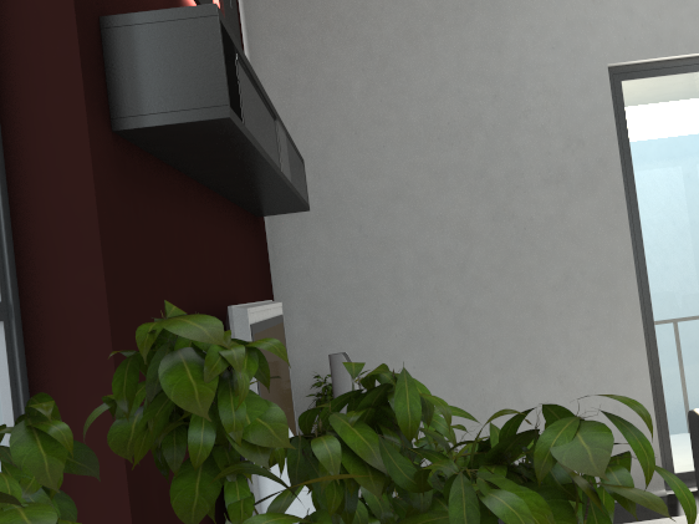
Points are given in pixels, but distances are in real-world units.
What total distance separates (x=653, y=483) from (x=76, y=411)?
4.98m

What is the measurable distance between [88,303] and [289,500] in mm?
1565

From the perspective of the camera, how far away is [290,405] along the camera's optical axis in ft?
15.9

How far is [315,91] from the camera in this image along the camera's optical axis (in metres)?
6.87

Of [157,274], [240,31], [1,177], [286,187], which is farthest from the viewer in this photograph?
[240,31]

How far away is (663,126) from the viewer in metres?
6.92

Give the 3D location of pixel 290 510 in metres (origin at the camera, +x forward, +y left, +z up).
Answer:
(2.97, 0.16, -0.66)

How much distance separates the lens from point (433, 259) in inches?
269

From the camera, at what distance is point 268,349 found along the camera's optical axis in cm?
97

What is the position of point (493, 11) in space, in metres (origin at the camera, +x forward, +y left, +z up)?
(6.85, -0.90, 1.57)

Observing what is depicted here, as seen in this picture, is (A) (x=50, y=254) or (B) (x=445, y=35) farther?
(B) (x=445, y=35)

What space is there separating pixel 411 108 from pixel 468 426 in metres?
2.00

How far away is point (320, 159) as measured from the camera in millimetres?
6859

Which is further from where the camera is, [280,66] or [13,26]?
[280,66]

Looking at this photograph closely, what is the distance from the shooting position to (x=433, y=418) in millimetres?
1025

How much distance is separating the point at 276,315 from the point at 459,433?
242cm

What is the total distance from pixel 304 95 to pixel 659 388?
2895 millimetres

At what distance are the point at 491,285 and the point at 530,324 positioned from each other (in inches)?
13.3

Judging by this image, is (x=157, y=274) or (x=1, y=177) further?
(x=157, y=274)

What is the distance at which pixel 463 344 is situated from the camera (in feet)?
22.4

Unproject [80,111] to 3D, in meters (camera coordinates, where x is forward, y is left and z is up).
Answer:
(2.61, 0.63, 0.35)

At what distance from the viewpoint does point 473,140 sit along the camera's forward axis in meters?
6.84

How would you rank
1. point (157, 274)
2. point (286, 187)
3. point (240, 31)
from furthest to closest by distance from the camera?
point (240, 31) → point (286, 187) → point (157, 274)
